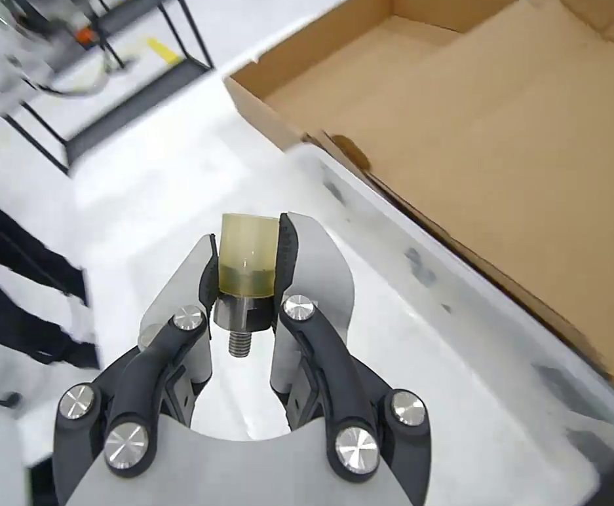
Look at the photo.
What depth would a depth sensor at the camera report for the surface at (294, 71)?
49.1 centimeters.
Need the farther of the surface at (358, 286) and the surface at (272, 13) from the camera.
The surface at (272, 13).
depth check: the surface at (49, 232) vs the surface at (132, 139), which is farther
The surface at (49, 232).
